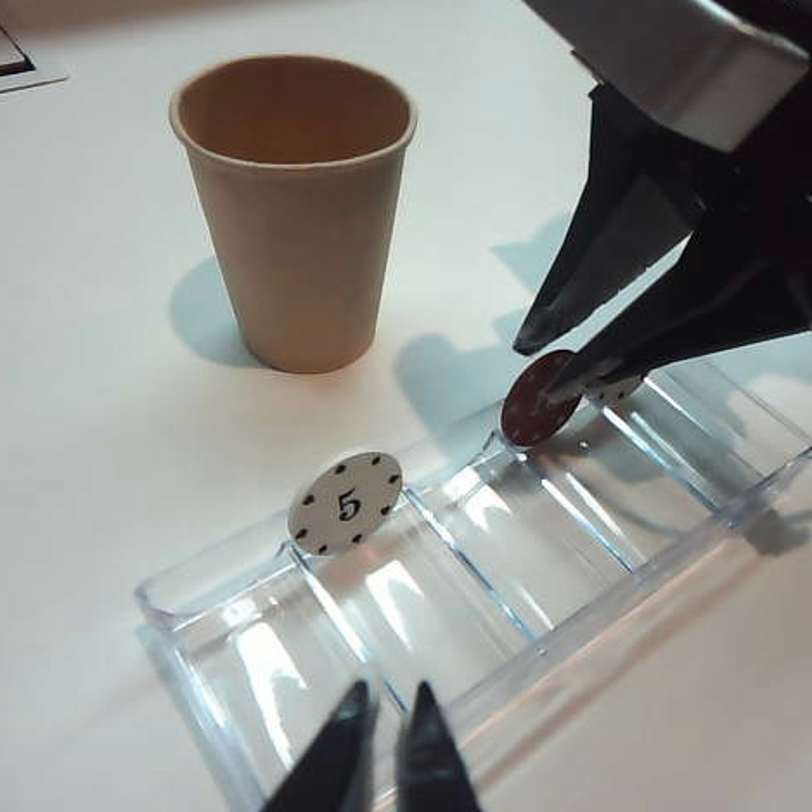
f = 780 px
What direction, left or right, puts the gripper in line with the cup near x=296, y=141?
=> left
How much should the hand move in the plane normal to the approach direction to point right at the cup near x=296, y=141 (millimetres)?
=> 54 to the left / 23 up
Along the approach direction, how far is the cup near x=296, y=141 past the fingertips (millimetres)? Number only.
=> 225
